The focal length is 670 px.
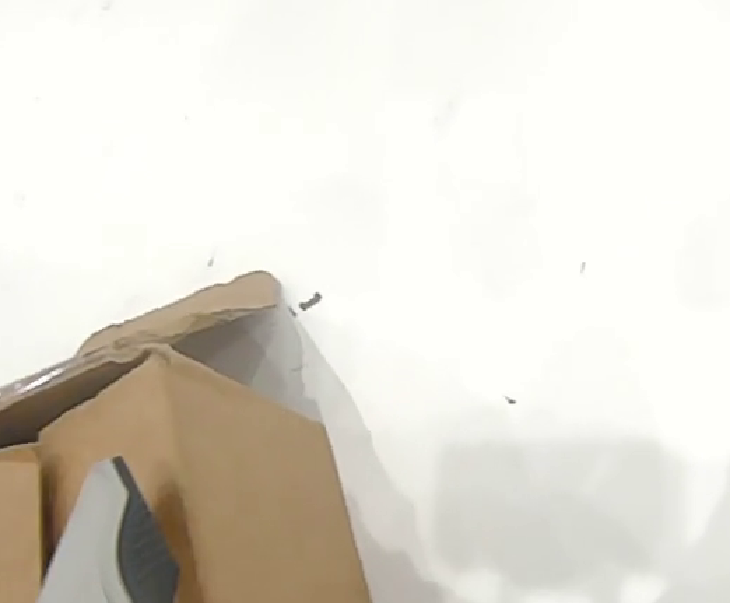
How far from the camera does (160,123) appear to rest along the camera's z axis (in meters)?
0.288

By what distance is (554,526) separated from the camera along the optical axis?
176mm

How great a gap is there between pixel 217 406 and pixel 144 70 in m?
0.201

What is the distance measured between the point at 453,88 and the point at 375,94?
29 millimetres

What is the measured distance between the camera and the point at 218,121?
0.278 metres

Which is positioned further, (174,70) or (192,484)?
(174,70)

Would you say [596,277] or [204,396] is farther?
[596,277]

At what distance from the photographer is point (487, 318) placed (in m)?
0.209

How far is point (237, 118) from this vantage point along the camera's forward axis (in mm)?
276

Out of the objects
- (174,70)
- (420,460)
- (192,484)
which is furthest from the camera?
(174,70)

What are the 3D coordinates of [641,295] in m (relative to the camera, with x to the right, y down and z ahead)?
(0.086, -0.003, 0.195)

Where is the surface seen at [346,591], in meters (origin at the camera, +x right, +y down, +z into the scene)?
(-0.003, 0.077, 0.172)

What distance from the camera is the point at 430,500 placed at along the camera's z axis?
19.1cm

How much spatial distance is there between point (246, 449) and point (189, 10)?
0.223m

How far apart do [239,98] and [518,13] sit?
0.356 feet

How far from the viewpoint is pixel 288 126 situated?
0.873ft

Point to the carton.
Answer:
[270, 547]

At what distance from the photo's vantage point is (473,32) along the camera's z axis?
255 mm
